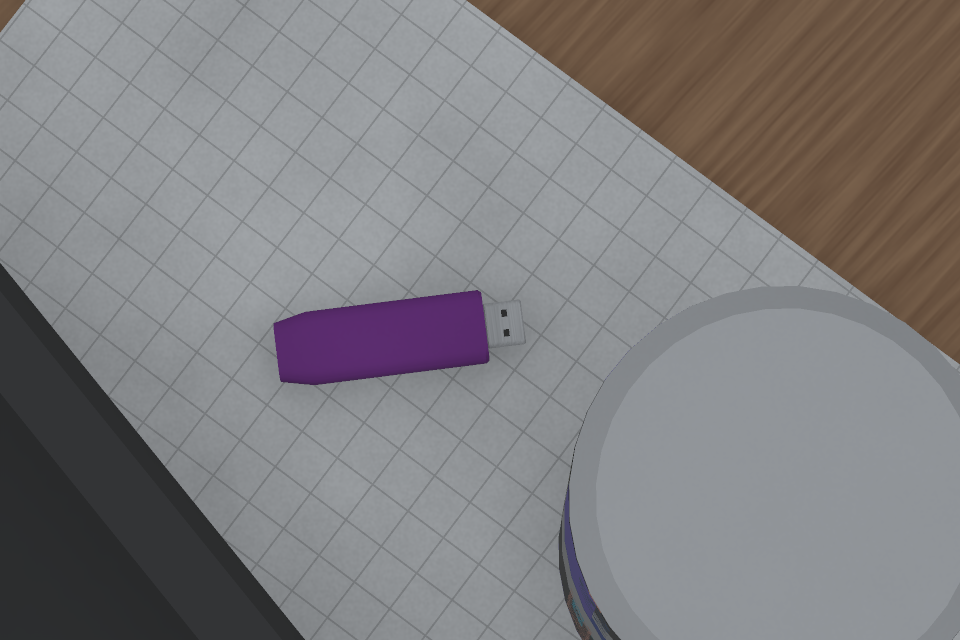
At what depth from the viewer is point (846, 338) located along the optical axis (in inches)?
23.42

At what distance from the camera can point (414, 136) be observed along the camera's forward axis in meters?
0.723

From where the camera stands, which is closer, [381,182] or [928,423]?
[928,423]

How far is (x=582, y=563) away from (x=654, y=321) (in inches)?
5.14

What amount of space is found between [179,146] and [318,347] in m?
0.047

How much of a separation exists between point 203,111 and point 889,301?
0.132 metres

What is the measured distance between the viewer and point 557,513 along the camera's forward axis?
0.714 metres

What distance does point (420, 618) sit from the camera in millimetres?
712

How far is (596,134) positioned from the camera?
72.3 centimetres

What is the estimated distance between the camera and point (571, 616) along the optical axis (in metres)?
0.705

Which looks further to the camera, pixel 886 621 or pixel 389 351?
pixel 389 351

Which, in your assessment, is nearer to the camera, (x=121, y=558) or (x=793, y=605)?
(x=793, y=605)

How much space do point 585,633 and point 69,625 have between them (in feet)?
0.320

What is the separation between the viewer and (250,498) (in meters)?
0.715

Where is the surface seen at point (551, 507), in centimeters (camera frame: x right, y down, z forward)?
(1.3, 3.4, 71.4)

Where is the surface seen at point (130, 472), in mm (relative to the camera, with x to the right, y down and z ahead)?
(-44, 19, 495)

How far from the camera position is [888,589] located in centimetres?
59.0
